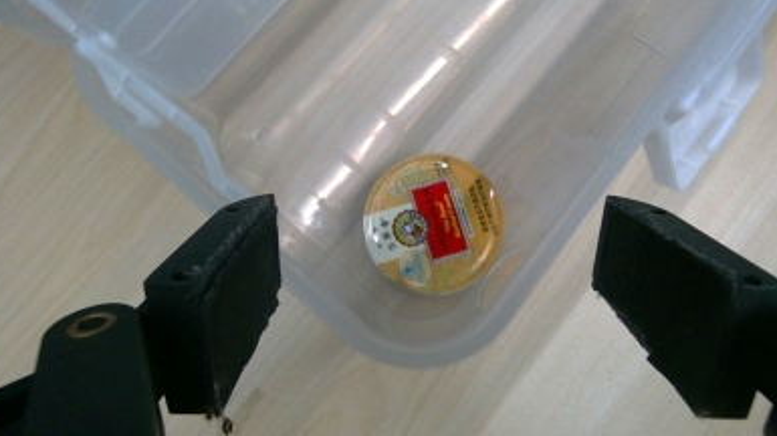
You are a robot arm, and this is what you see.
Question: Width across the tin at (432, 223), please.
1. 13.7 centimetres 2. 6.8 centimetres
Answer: 2.

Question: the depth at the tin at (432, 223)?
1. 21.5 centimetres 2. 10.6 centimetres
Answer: 1.

